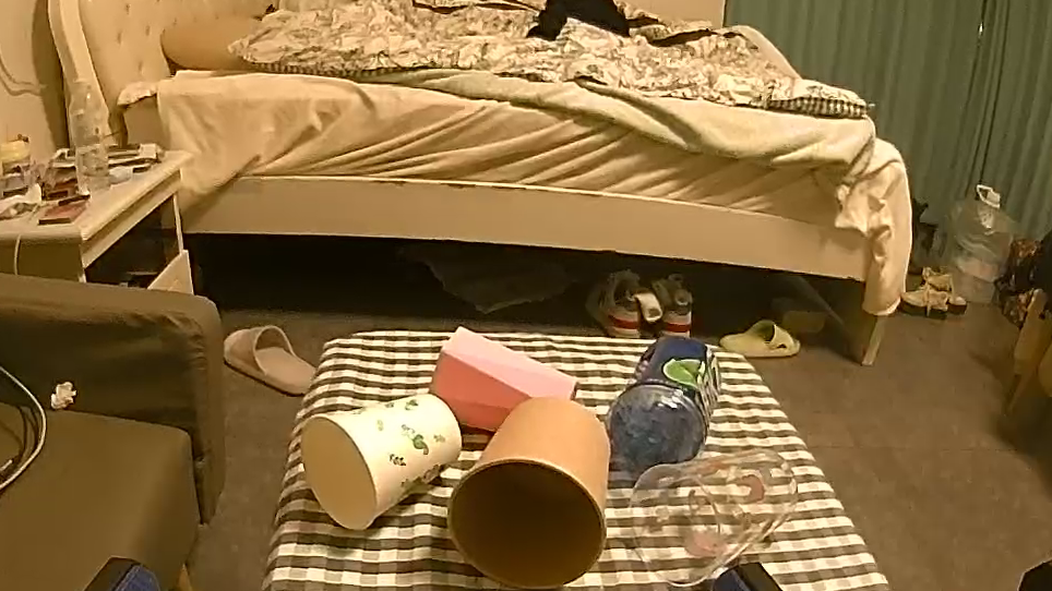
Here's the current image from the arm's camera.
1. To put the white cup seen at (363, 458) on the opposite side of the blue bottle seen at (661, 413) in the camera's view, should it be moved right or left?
Right
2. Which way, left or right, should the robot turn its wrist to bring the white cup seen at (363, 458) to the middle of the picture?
Left
